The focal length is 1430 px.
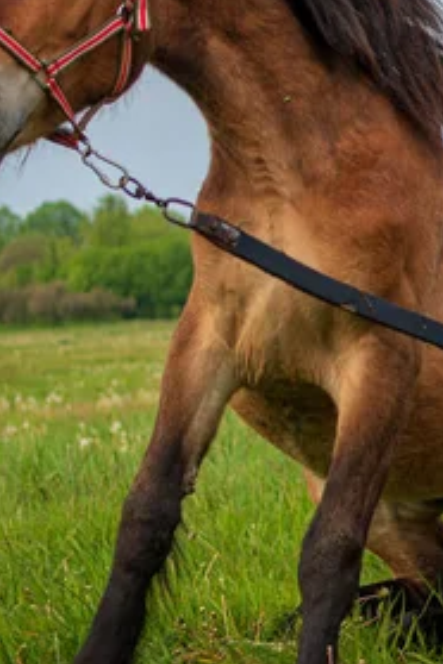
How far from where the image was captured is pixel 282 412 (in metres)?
4.28

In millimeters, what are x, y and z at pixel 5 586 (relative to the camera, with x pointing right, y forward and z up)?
(-728, 4924, -861)

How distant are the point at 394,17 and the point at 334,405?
1151mm

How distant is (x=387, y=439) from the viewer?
3.89 meters

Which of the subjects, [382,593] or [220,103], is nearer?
[220,103]

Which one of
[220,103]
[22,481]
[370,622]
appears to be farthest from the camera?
[22,481]

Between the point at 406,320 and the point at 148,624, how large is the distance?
1142mm

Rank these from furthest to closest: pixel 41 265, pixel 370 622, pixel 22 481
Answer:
1. pixel 41 265
2. pixel 22 481
3. pixel 370 622

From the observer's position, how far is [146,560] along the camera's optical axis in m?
3.95

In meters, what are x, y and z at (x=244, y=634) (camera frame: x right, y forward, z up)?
(0.07, 4.70, -0.98)

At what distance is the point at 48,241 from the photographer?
1774cm

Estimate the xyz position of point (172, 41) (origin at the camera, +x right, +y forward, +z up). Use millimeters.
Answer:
(-131, 3817, 777)

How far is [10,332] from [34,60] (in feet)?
43.7

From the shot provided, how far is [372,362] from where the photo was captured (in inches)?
152

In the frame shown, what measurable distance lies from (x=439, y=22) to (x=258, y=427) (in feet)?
4.52

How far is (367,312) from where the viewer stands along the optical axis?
376 centimetres

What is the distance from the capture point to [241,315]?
396 centimetres

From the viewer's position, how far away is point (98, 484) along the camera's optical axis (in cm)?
700

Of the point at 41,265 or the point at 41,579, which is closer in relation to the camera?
the point at 41,579

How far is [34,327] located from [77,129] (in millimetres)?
13620

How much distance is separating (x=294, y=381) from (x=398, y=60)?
1006 mm

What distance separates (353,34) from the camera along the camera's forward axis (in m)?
4.00

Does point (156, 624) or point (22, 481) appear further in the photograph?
point (22, 481)
